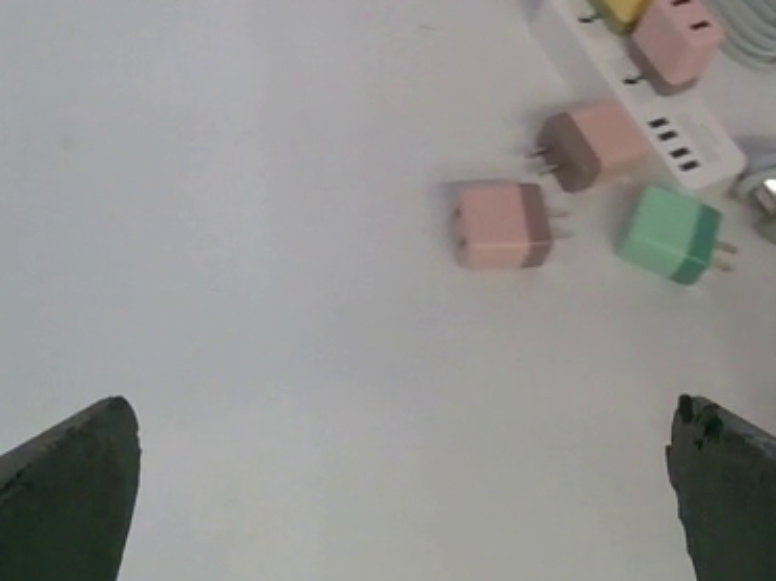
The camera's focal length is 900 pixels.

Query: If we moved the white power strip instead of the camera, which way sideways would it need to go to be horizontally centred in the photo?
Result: left
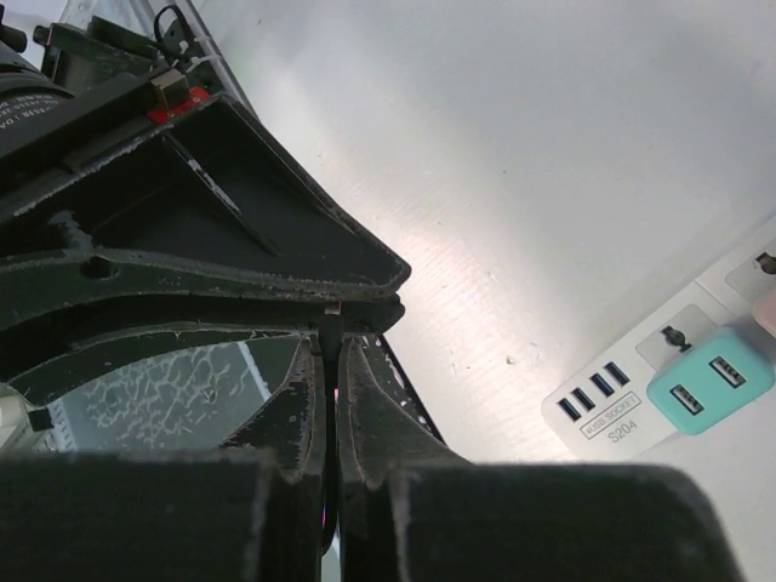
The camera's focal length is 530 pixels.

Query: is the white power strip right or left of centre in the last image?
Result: right
